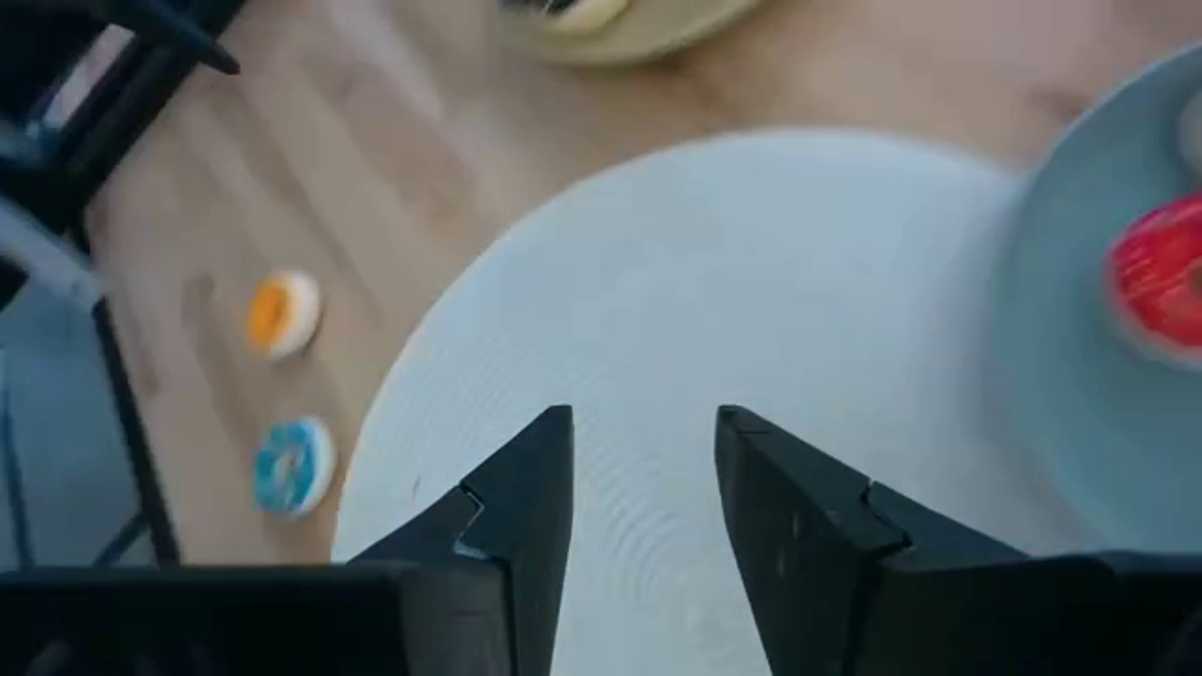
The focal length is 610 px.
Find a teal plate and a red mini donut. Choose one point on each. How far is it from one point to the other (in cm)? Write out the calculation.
Teal plate: pixel (1099, 406), depth ≈ 18.1 cm
Red mini donut: pixel (1154, 271), depth ≈ 17.0 cm
Difference across the image ≈ 4.0 cm
Depth difference = 18.1 − 17.0 = 1.1 cm
Distance = √(difference across the image² + depth difference²) = √(4.0² + 1.1²) = 4.1 cm
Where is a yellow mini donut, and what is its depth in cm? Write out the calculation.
Pixel: (286, 303)
Opposite edges: (275, 357), (292, 270)
Apparent span = √((292 − 275)² + (357 − 270)²) = 89 px
Actual span ≈ 5.0 cm
Depth = focal length × actual span ÷ apparent span = 610 × 5.0 ÷ 89 = 34.3 cm
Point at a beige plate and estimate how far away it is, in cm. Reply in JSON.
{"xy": [665, 36], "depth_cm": 27.3}
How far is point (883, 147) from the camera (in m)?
0.232
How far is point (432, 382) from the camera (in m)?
0.299
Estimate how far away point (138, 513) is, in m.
0.374
